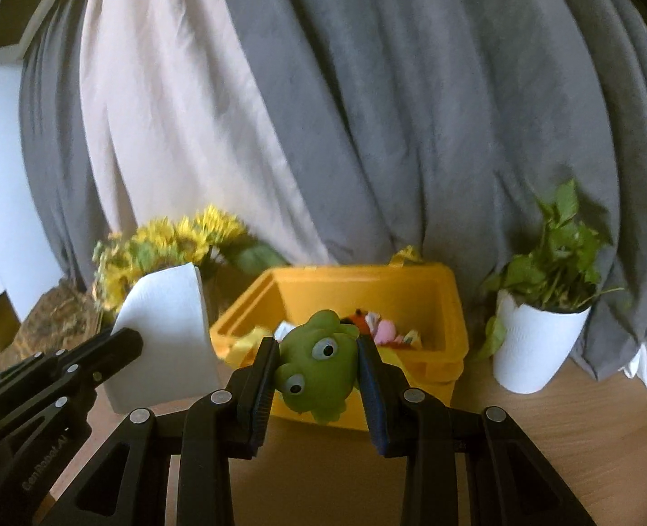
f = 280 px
Estimate the distance from the camera to the rigid orange crate seen at column 403, row 292. I need it in millimetres. Format: JSON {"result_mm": 399}
Report the depth value at the smooth green frog seen at column 317, row 365. I need it in millimetres. Format: JSON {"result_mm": 95}
the spot at column 412, row 165 vs the spot at column 195, row 384, which is further away
Format: JSON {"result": "spot at column 412, row 165"}
What's the z-distance of the spot at column 181, row 340 from the camera in millimetres? Format: JSON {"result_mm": 142}
Which one is closer to the lens, the spot at column 145, row 289 or the spot at column 442, row 394, in this image? Format: JSON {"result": "spot at column 145, row 289"}
I'd like the distance from the camera to the spot at column 213, row 153. I need it in millimetres. Format: JSON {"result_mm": 416}
So how far away from us is the spot at column 347, row 195 in this picture in millimetres? Format: JSON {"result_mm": 404}
how far between the spot at column 181, row 340 and the rigid orange crate seen at column 403, row 292
I need it in millimetres. Format: JSON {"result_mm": 325}
